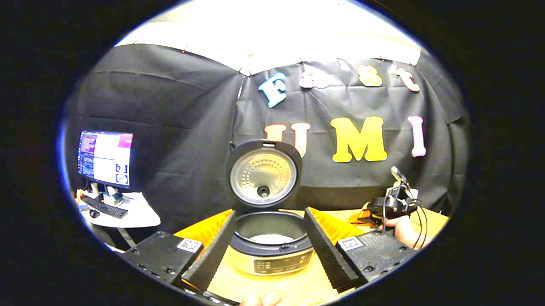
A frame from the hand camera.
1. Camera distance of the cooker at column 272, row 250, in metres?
0.183 m
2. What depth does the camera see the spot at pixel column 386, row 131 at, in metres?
0.547 m
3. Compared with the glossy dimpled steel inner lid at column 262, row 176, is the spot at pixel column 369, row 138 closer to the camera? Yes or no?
no
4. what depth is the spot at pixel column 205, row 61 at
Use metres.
0.735 m
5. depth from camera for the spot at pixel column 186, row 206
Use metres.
0.709 m
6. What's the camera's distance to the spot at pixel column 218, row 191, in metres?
0.876 m
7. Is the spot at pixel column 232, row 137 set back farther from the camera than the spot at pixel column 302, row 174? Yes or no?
yes
